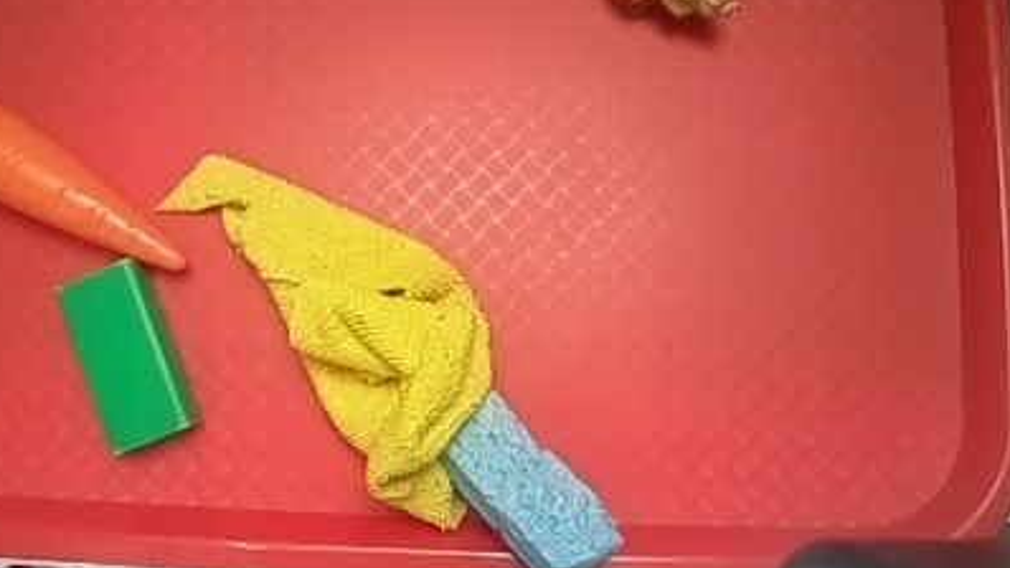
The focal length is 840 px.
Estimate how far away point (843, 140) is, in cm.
29.1
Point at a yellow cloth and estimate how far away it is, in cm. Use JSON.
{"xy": [361, 323], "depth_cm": 25.3}
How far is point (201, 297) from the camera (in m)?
0.287
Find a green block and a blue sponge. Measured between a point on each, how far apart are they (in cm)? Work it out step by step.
Green block: pixel (128, 358), depth: about 26.9 cm
Blue sponge: pixel (531, 493), depth: about 24.8 cm
Difference in the image plane: about 13.3 cm
Depth difference = 26.9 - 24.8 = 2.1 cm
Straight-line distance = sqrt(difference in the image plane^2 + depth difference^2) = sqrt(13.3^2 + 2.1^2) = 13.5 cm
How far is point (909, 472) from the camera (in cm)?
28.1
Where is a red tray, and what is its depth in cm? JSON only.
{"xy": [780, 361], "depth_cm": 28.4}
